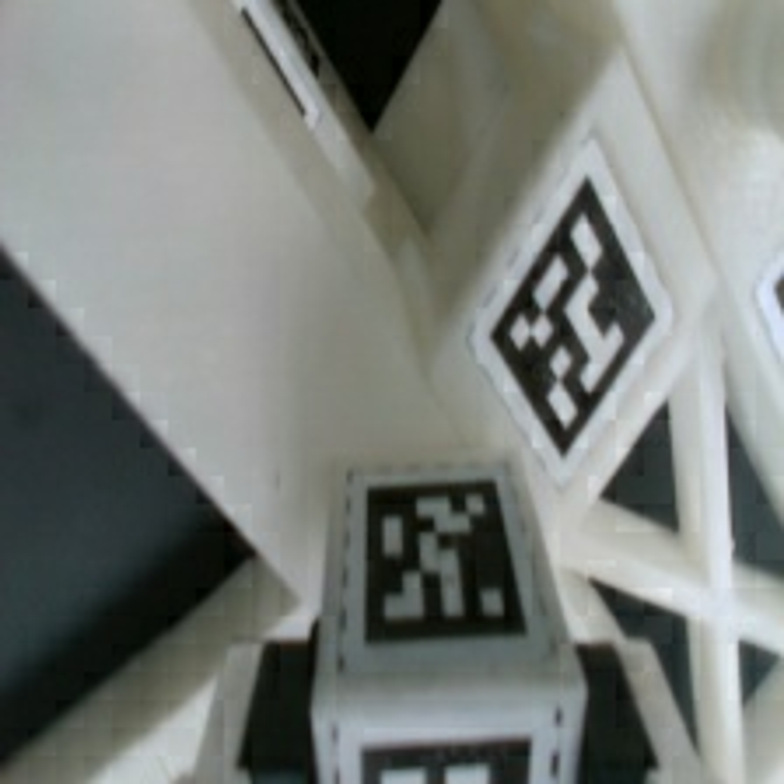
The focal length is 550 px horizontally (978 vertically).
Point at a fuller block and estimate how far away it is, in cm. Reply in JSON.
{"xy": [446, 652], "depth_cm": 6.3}
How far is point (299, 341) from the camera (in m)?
0.083
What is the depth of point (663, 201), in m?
0.086
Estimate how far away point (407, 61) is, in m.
0.172
